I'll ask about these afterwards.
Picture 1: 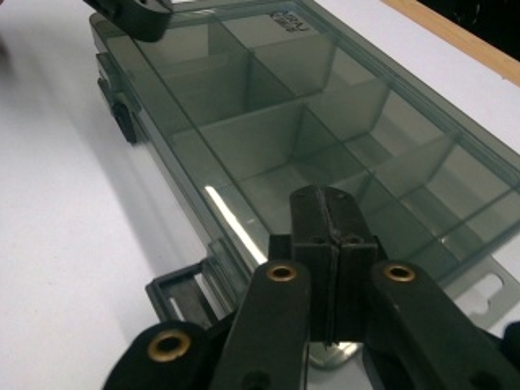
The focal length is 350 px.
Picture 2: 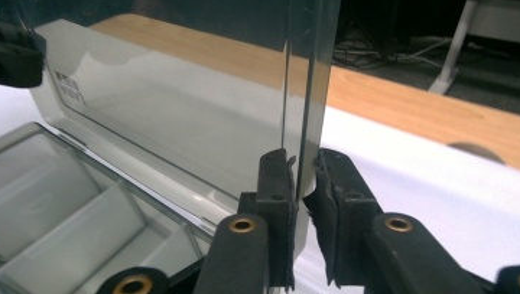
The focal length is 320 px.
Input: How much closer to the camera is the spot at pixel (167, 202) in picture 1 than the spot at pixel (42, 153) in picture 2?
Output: 2.9cm
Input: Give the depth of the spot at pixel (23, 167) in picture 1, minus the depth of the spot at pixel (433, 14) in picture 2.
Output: -140.0cm
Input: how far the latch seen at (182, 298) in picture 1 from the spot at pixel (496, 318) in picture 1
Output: Roughly 13.1cm
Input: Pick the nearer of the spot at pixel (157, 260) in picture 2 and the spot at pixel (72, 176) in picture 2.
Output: The spot at pixel (157, 260) in picture 2
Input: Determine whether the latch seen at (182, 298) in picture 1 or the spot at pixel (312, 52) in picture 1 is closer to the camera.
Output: The latch seen at (182, 298) in picture 1
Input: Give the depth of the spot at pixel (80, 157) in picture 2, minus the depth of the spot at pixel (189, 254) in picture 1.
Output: 3.4cm
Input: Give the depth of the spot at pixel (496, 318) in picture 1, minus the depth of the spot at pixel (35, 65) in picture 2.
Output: -4.1cm
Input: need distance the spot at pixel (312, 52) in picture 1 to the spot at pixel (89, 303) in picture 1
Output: Roughly 17.6cm
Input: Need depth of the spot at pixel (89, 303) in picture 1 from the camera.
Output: Roughly 13.9cm
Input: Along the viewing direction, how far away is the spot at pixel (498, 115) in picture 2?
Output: Roughly 27.5cm
